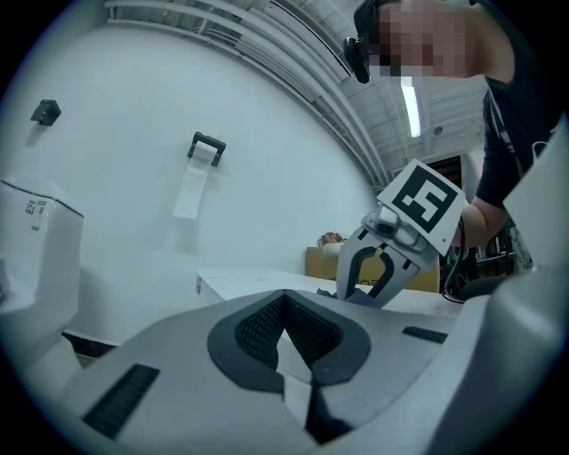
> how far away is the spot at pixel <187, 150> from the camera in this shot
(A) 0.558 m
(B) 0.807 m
A
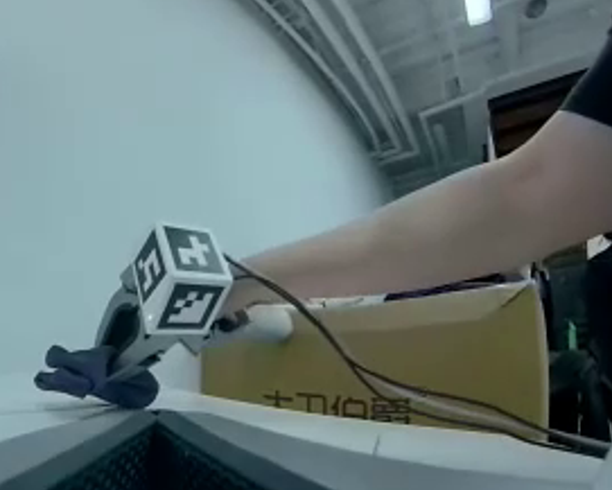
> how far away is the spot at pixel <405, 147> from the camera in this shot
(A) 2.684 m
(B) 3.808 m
B
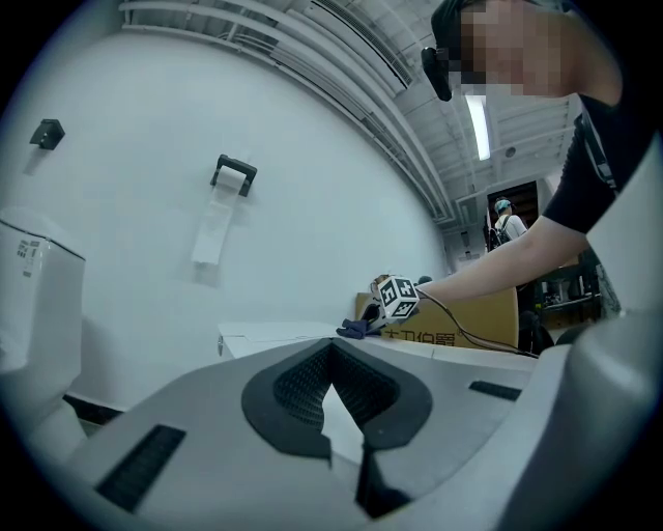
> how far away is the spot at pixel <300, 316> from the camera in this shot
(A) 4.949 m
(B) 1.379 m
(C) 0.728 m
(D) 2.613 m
C
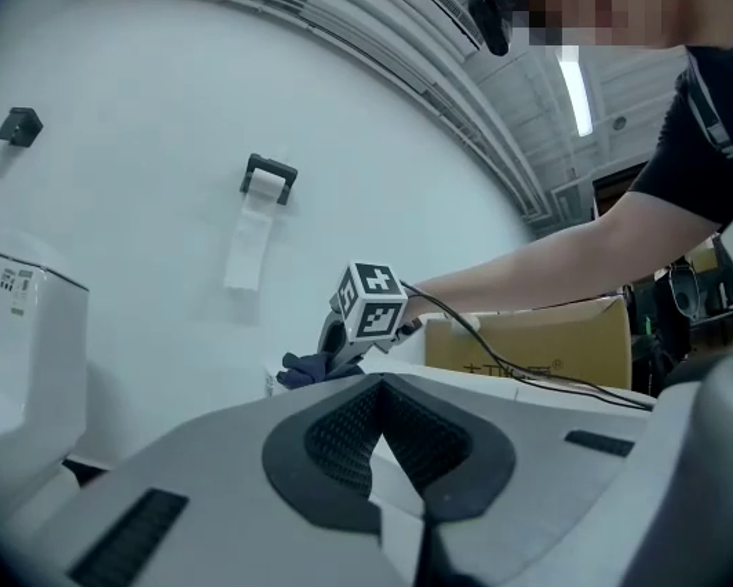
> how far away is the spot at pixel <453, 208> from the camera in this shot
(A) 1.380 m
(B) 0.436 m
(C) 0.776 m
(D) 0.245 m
A
